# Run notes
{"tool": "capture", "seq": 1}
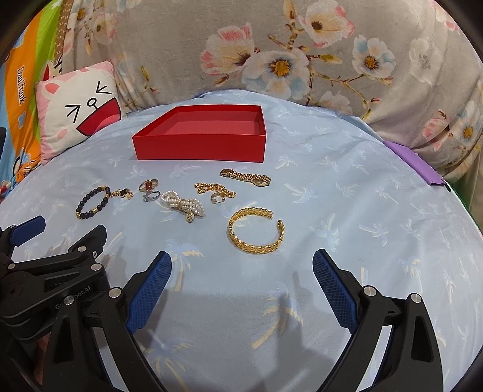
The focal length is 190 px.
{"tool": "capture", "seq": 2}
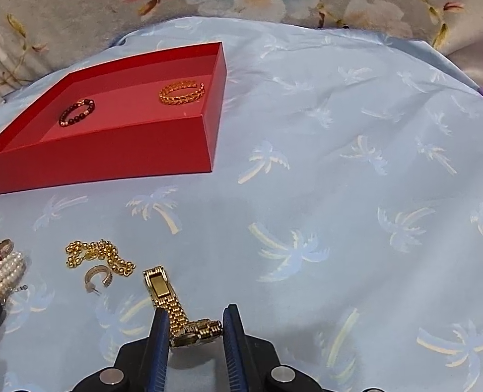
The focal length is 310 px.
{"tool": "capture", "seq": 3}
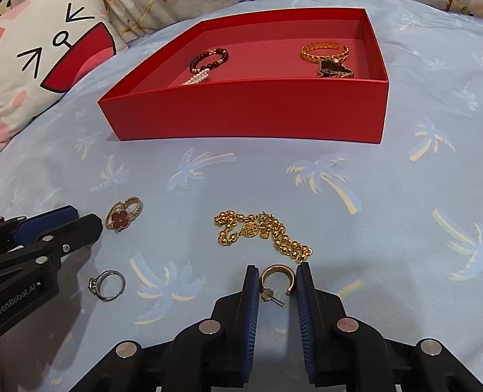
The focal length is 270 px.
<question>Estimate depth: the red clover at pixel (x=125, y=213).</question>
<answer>It's 173mm away.</answer>
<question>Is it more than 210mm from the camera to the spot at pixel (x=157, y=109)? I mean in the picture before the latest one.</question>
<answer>Yes.</answer>
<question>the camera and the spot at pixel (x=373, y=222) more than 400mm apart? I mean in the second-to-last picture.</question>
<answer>No.</answer>
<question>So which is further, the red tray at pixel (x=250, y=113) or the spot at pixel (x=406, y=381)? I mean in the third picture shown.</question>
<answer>The red tray at pixel (x=250, y=113) is further away.</answer>
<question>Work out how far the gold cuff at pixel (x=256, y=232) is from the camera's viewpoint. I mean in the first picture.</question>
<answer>194mm.</answer>
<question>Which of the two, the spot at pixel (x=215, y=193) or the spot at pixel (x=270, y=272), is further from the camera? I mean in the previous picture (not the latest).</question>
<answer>The spot at pixel (x=215, y=193) is farther.</answer>
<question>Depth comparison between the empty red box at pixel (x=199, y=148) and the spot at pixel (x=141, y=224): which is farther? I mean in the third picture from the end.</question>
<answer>The more distant is the empty red box at pixel (x=199, y=148).</answer>
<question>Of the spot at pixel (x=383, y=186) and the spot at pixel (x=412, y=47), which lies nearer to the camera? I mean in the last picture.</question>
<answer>Going with the spot at pixel (x=383, y=186).</answer>
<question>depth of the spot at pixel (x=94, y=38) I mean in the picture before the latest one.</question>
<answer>About 507mm.</answer>
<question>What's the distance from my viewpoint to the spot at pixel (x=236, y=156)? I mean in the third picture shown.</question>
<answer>195mm or so.</answer>
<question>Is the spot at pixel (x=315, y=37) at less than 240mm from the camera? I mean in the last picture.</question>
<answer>No.</answer>
